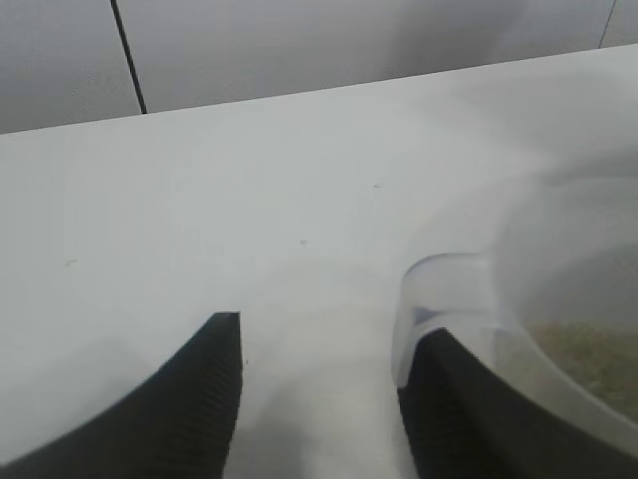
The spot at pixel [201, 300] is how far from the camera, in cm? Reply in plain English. The z-distance from the camera to the spot at pixel [201, 300] is 20.7 centimetres.
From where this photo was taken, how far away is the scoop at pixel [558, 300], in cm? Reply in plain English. The scoop at pixel [558, 300] sits 20.3 centimetres from the camera.
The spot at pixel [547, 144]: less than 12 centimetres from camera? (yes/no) No.
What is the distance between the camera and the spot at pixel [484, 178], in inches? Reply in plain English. The spot at pixel [484, 178] appears at a camera distance of 10.6 inches.
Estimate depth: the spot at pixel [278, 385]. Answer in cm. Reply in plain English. The spot at pixel [278, 385] appears at a camera distance of 17.9 centimetres.
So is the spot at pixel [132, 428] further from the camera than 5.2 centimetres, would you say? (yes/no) Yes.
